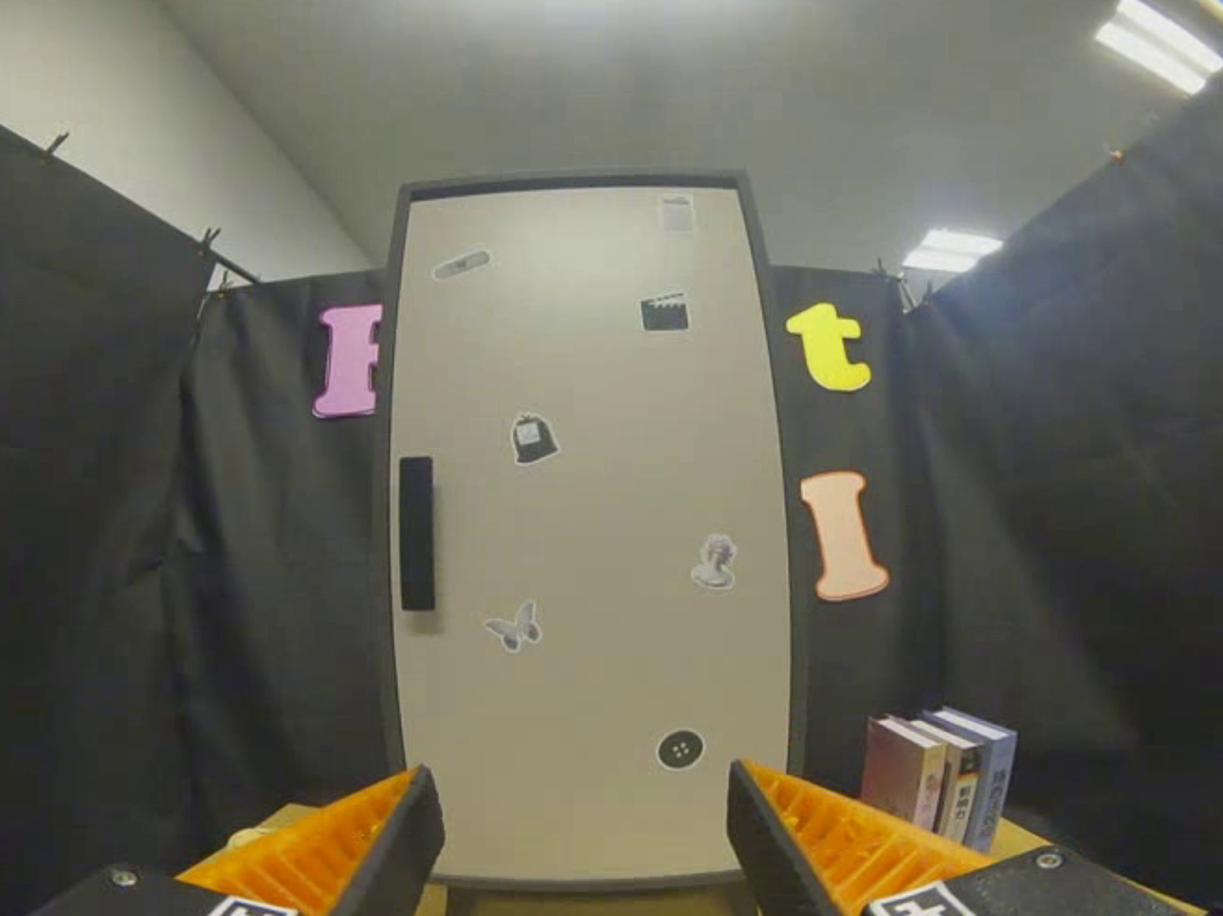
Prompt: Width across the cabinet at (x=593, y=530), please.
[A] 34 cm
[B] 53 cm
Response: [A]

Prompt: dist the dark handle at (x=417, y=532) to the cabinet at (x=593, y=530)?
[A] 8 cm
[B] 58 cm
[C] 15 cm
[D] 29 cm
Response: [C]

